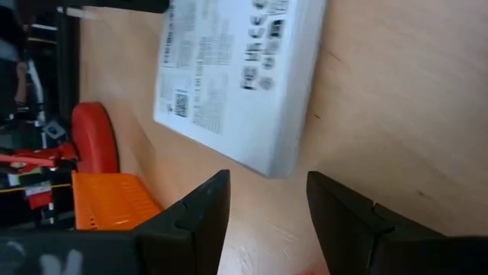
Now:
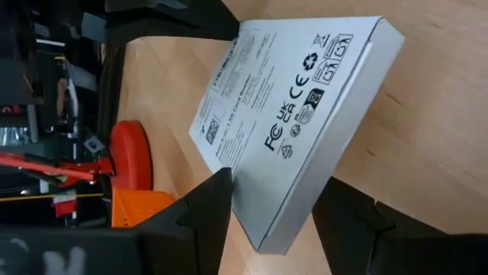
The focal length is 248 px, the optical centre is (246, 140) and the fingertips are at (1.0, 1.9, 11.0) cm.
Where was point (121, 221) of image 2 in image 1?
[86, 209]
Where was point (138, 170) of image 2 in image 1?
[102, 153]
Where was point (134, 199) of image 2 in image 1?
[98, 183]
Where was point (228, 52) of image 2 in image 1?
[167, 26]
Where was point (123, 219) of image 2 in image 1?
[88, 206]
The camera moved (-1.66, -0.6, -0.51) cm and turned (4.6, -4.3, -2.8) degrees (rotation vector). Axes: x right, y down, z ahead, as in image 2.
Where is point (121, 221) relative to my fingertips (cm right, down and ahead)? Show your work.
In image 1: (86, 209)
Lens distortion: small
Without the rotation = (86, 209) rotated by (-4.6, 4.3, 2.8) degrees = (104, 220)
Parallax in x = 104 − 121 = -17 px
Pixels from centre = 104 − 246 = -142 px
Depth = (focal length × move right − pixels from centre × move ahead) ÷ parallax = (248 × (-1.66) − (-142) × (-0.51)) ÷ (-17) = (-411.68 − 72.42) ÷ (-17) = -484.1 ÷ (-17) = 28.5 cm
Right of the camera ≈ -14.5 cm
Down from the camera ≈ 9.5 cm
Offset = (right, down, depth) − fingertips = (-14.5, 9.5, 28.5) − (1.0, 1.9, 11.0) = (-15.5, 7.6, 17.5) cm
Would the fingertips close on that exact spot? no
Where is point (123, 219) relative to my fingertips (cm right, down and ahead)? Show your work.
In image 1: (88, 206)
Lens distortion: small
Without the rotation = (88, 206) rotated by (-4.6, 4.3, 2.8) degrees = (106, 217)
Parallax in x = 106 − 123 = -17 px
Pixels from centre = 106 − 246 = -140 px
Depth = (focal length × move right − pixels from centre × move ahead) ÷ parallax = (248 × (-1.66) − (-140) × (-0.51)) ÷ (-17) = (-411.68 − 71.4) ÷ (-17) = -483.08 ÷ (-17) = 28.4 cm
Right of the camera ≈ -14.2 cm
Down from the camera ≈ 9.2 cm
Offset = (right, down, depth) − fingertips = (-14.2, 9.2, 28.4) − (1.0, 1.9, 11.0) = (-15.2, 7.3, 17.4) cm
Would the fingertips close on that exact spot? no
